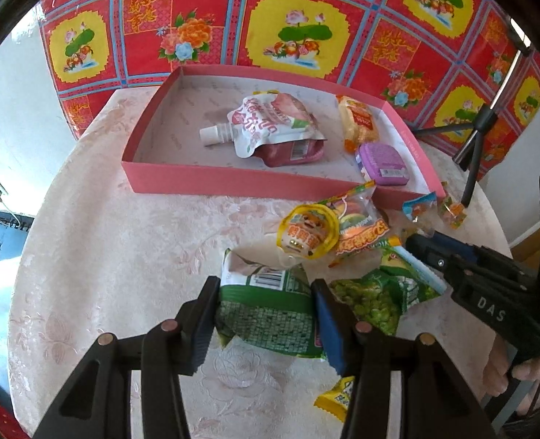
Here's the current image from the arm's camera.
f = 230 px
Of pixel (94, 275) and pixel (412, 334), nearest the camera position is pixel (94, 275).
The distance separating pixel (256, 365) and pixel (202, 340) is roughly 0.048 m.
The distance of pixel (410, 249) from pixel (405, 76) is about 0.234 m.
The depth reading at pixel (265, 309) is 0.094 m.
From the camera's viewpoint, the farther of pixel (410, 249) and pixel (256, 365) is pixel (410, 249).
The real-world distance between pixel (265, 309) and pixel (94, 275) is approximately 0.111 m.
